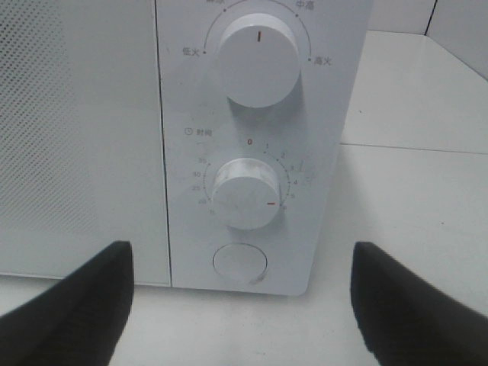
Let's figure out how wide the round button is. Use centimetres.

3.6cm

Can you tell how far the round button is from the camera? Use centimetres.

25.1cm

